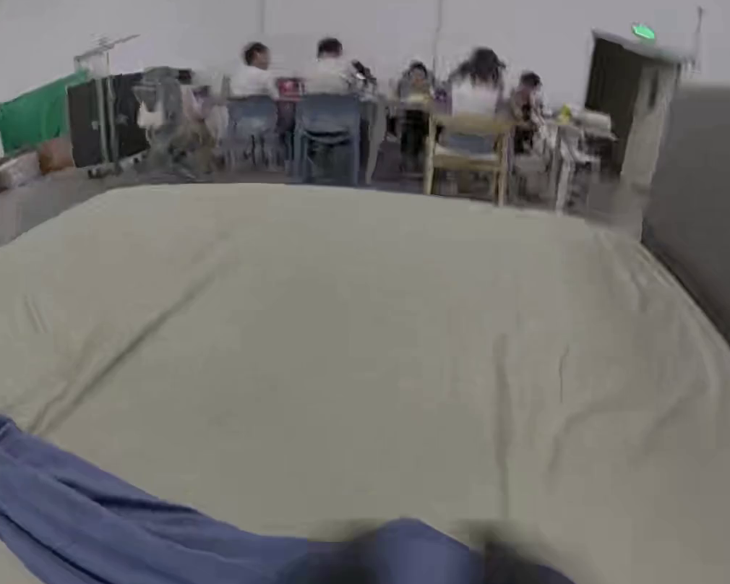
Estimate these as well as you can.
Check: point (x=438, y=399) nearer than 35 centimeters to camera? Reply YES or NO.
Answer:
NO
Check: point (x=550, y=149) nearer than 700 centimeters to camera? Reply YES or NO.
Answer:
YES
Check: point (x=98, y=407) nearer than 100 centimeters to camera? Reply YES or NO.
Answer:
YES
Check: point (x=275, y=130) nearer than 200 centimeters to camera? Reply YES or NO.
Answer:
NO
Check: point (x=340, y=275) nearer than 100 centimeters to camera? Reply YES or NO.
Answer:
YES
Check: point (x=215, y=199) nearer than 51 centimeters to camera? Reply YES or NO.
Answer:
NO
